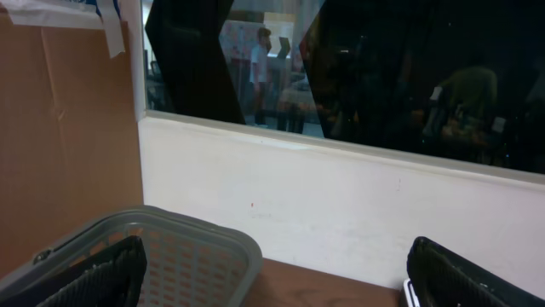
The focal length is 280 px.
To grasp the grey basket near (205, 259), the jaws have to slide left.
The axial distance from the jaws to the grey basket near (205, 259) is 11.3 in.
